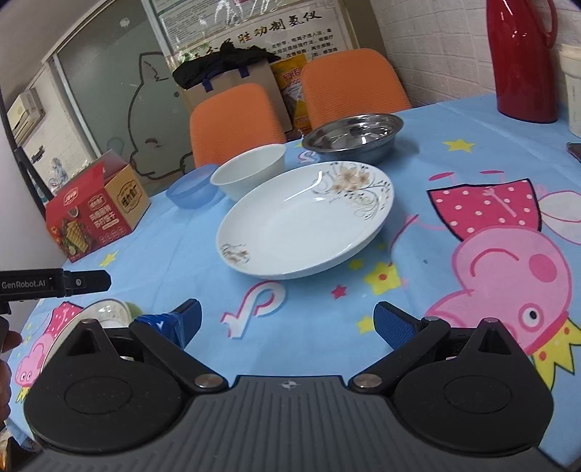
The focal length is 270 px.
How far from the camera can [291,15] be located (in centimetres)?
99.8

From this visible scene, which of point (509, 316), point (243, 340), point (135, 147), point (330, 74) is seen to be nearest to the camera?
point (509, 316)

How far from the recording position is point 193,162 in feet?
4.978

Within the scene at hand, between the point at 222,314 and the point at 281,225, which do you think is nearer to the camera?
the point at 222,314

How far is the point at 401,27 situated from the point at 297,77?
1.800 ft

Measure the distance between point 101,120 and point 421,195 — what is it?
72.93 inches

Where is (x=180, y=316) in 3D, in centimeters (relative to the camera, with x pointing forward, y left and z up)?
(10.8, 4.8, -3.5)

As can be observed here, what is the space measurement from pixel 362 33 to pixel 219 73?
737 mm

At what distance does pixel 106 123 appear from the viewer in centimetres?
132.5

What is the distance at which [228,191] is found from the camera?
34.6 cm

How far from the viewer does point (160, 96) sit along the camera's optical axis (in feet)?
4.159

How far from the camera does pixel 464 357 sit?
0.058 m

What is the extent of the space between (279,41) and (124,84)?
937mm

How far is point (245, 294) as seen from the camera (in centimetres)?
23.3

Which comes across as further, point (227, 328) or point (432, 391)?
point (227, 328)

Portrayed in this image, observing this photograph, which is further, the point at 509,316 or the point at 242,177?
the point at 242,177

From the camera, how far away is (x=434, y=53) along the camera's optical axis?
0.671 metres

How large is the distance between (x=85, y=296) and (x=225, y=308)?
0.963 feet

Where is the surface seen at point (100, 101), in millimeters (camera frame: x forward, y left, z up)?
(1232, 1193, 844)

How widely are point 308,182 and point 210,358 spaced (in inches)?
8.86

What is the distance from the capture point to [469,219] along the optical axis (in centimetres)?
20.3

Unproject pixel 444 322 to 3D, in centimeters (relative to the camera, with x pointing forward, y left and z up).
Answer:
(8.4, -5.6, -3.1)

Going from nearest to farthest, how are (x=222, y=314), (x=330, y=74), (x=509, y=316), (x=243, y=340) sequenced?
(x=509, y=316)
(x=243, y=340)
(x=222, y=314)
(x=330, y=74)
